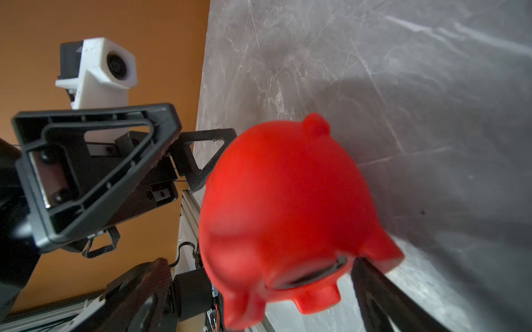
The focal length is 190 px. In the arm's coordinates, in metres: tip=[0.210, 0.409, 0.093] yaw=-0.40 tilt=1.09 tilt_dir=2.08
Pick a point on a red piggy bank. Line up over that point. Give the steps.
Red piggy bank: at (289, 222)
Going straight down, the gripper lands at: (350, 243)
Error right in the image ≈ 0.022 m (measured parallel to the ground, though from here the point appears left of the landing spot)
Error up in the image ≈ 0.025 m
Image right, in the arm's axes = (cos(yaw), sin(yaw)) = (cos(-0.40), sin(-0.40)) = (0.921, -0.389)
Image up, in the arm's axes = (-sin(yaw), cos(yaw)) = (0.389, 0.921)
Move = error right · image right + error up · image up = 0.022 · (0.921, -0.389) + 0.025 · (0.389, 0.921) = (0.030, 0.014) m
Target = tip + move = (0.210, 0.409) + (0.030, 0.014) = (0.240, 0.423) m
Distance to move = √(0.030² + 0.014²) = 0.033 m
Lined up to begin with (within 0.02 m)? 0.033 ≥ 0.02, so no
